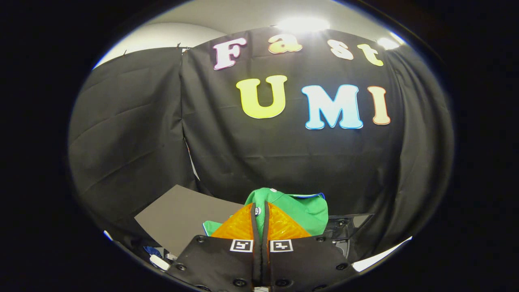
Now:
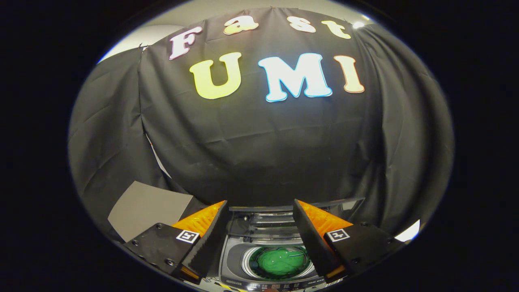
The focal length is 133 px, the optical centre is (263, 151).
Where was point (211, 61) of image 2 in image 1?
[257, 81]
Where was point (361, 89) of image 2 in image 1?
[388, 121]
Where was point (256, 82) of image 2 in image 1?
[298, 108]
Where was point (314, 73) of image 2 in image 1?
[350, 106]
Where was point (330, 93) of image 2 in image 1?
[361, 126]
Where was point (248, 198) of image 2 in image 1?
hidden
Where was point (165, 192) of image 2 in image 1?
[215, 200]
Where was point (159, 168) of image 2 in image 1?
[192, 172]
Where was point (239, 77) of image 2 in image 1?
[284, 101]
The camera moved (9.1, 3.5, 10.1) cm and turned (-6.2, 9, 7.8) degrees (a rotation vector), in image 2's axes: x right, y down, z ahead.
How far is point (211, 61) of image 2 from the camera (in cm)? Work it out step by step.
Same point in image 1: (257, 81)
Lens distortion: too large to triangulate
Depth by eye ≈ 55.9 cm
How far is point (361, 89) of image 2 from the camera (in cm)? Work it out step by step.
Same point in image 1: (388, 121)
Lens distortion: too large to triangulate
Depth by eye ≈ 56.1 cm
